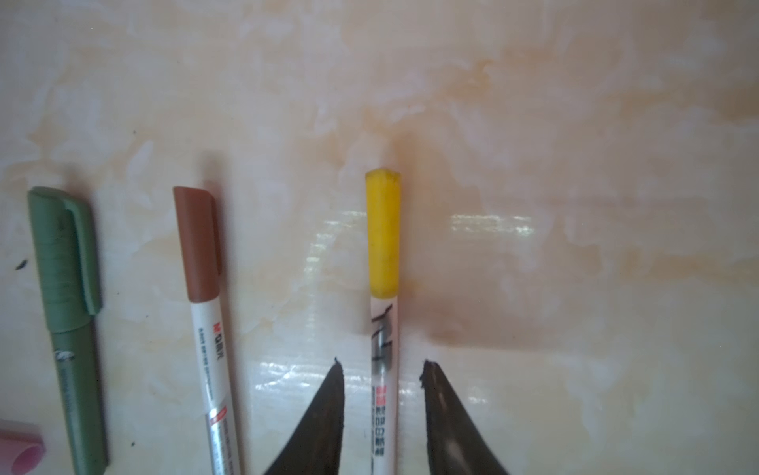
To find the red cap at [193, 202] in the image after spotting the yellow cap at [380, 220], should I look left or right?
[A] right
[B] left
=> B
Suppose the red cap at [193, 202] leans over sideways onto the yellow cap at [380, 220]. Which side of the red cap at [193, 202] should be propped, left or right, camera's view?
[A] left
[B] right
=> B
